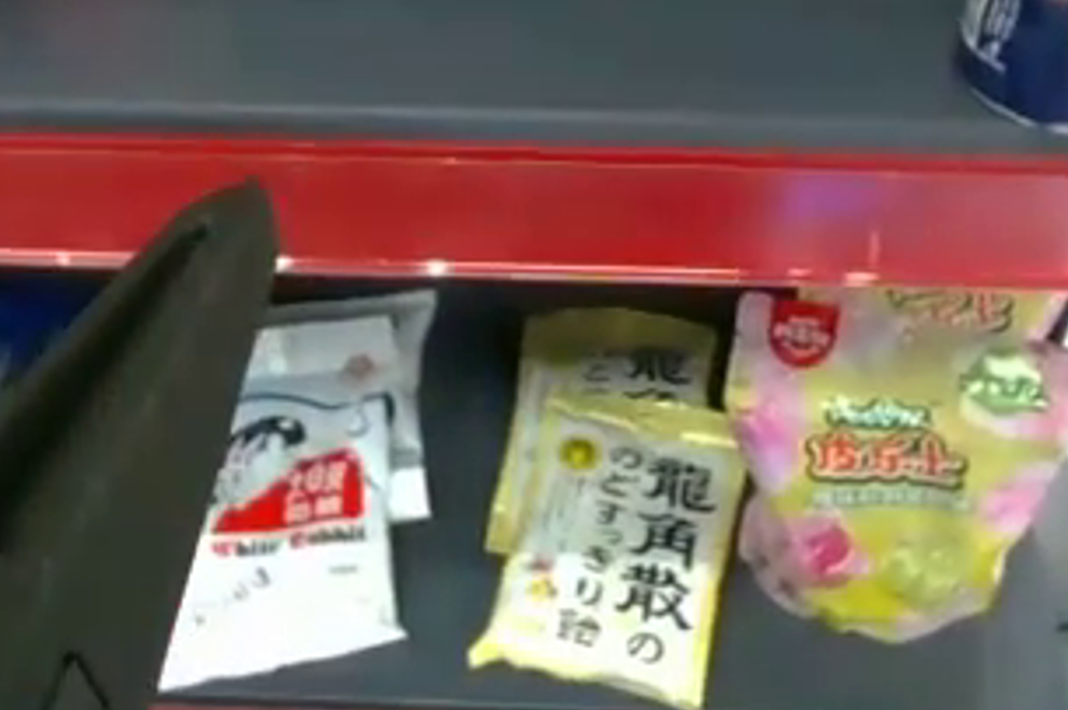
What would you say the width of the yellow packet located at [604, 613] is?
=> roughly 119mm
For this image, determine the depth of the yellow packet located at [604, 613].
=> roughly 666mm
